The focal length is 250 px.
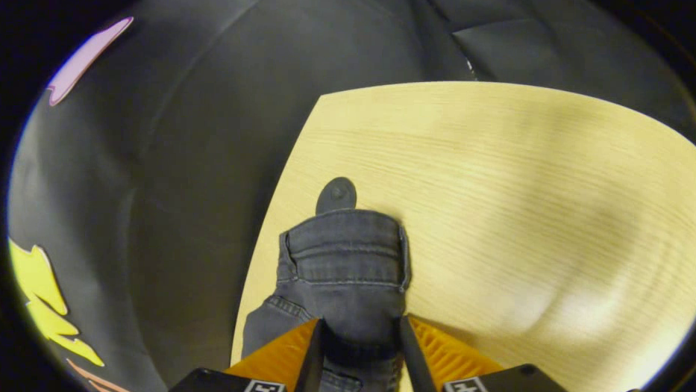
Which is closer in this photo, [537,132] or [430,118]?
[537,132]

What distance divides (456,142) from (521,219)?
0.07 m

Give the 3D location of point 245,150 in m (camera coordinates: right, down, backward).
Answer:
(-0.143, -0.075, -0.308)

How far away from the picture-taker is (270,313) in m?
0.17

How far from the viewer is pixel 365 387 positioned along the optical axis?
9.6cm

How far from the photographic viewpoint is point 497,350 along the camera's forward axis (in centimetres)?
8.1

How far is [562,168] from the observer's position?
89 millimetres

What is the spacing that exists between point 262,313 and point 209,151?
0.757 feet

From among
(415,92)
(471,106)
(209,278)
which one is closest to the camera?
(471,106)

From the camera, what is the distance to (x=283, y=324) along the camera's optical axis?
16.0 centimetres

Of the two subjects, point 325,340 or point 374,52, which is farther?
point 374,52

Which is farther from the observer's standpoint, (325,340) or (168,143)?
(168,143)

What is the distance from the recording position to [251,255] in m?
0.35

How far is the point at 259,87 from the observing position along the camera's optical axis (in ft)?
0.96

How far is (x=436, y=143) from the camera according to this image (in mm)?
159

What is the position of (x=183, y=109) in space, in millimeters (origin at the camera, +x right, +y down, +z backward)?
(-204, -130, -226)

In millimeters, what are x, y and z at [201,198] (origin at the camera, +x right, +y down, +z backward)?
(-195, -2, -276)

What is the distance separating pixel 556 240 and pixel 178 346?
0.52 m

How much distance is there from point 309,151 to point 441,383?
294mm

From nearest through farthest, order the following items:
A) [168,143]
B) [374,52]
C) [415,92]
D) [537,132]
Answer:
[537,132] → [415,92] → [168,143] → [374,52]

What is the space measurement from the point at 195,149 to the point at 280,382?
297 mm

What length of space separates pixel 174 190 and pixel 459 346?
330 mm

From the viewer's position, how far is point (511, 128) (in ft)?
0.39
